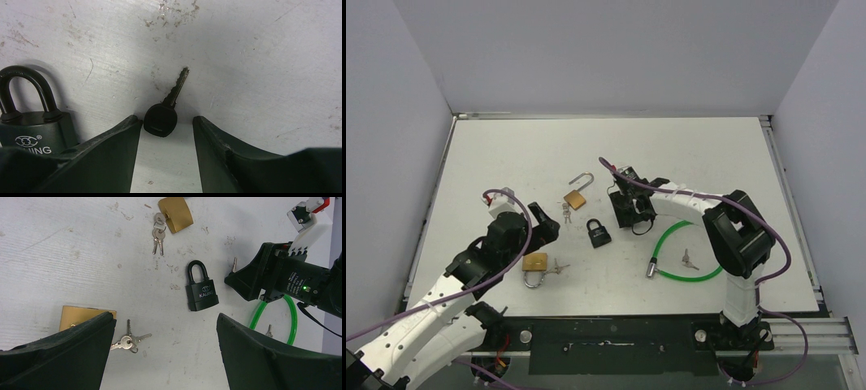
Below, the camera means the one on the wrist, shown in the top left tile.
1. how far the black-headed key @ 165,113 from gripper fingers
0.4 in
